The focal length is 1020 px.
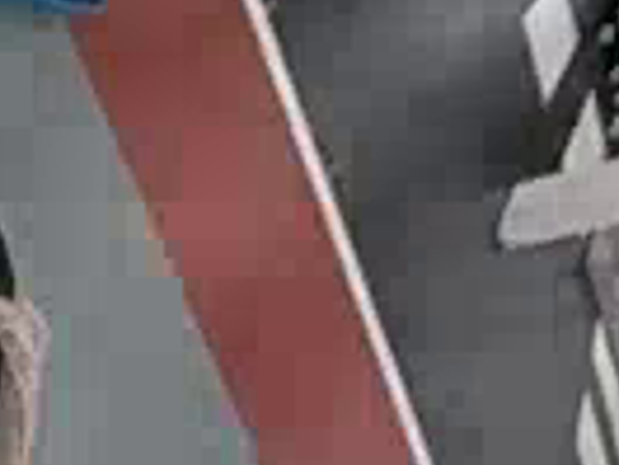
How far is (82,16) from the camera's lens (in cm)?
218.5

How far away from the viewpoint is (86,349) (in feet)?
6.22

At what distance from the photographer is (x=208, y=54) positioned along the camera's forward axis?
2633mm

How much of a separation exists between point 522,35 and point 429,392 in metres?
3.26

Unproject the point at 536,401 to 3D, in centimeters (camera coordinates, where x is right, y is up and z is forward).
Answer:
(106.6, -79.3, 467.1)

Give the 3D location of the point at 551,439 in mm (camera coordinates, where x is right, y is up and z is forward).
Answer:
(1155, -988, 4751)

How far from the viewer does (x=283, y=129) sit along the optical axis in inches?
114.82

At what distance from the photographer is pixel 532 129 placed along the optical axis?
19.213 ft

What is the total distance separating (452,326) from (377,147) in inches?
30.10

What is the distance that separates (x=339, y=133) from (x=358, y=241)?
35.7 cm

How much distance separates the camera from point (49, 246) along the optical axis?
1881 millimetres

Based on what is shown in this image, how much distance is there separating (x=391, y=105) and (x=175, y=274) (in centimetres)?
179.6

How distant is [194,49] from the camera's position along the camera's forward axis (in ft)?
8.44

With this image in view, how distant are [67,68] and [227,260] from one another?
0.65 m

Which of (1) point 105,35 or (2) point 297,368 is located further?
(2) point 297,368

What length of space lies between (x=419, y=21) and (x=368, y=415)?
1981 mm

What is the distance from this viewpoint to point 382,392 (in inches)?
123.52

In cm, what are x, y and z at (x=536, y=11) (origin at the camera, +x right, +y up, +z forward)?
(148.6, 142.6, 667.6)

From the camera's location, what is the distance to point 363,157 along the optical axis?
345.8 cm
